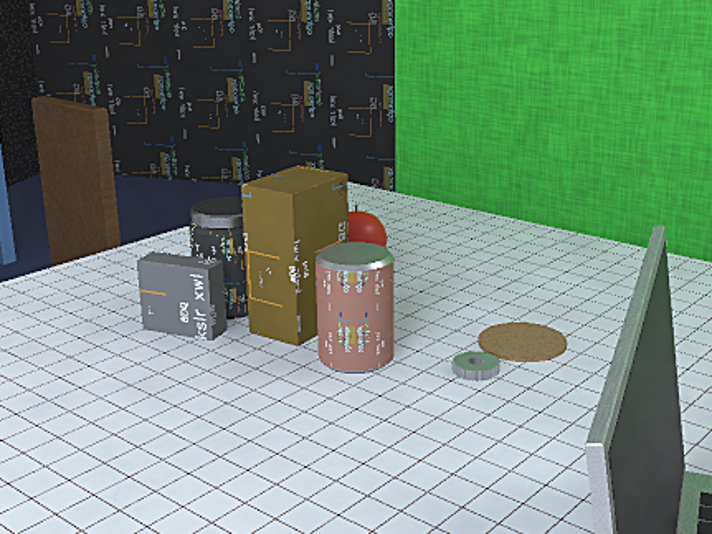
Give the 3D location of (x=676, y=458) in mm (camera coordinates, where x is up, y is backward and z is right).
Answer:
(-135, -695, 225)

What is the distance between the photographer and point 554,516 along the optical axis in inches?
28.61

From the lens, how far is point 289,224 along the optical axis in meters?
0.972

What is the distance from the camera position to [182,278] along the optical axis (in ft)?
3.347

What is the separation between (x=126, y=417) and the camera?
0.884 meters

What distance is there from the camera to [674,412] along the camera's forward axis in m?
0.699

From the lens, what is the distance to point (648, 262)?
0.634m

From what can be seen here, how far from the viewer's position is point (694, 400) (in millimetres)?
887

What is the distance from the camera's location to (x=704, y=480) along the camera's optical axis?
29.31 inches

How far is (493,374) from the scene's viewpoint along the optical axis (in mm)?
938
